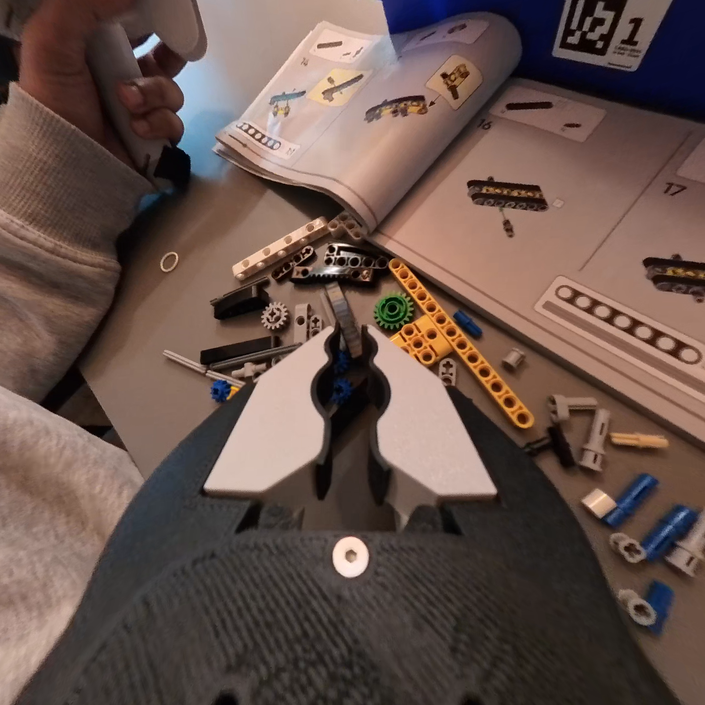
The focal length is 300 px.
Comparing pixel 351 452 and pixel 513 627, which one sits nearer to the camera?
pixel 513 627

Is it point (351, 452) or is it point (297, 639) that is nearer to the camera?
point (297, 639)

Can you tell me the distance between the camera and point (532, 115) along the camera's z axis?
0.16 m

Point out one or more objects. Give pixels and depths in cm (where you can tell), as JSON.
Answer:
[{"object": "grey beam", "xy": [345, 320]}, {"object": "large gear", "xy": [393, 312], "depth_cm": 15.6}, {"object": "long holed beam", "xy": [459, 345], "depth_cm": 14.3}, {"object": "small pins", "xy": [631, 504], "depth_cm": 10.9}, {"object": "instruction booklet", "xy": [381, 126], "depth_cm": 15.4}, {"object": "desk", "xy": [126, 366], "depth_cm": 21.1}]

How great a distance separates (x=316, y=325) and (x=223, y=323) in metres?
0.07

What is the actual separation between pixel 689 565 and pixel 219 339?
23.4 cm

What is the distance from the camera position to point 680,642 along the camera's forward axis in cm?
10.0

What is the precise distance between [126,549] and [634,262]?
195 mm

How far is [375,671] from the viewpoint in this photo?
39mm

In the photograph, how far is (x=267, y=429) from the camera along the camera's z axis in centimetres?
7.8

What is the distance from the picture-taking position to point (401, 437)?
3.00 inches

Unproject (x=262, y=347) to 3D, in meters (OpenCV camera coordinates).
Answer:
(-0.052, -0.003, 0.173)

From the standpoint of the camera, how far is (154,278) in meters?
0.23

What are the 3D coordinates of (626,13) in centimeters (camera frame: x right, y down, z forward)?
(11.5, -14.2, 12.4)

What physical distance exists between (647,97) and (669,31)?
1.08 inches

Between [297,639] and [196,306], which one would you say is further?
[196,306]

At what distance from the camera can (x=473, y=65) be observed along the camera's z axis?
15.0 cm

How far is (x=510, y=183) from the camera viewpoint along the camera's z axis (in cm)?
15.2
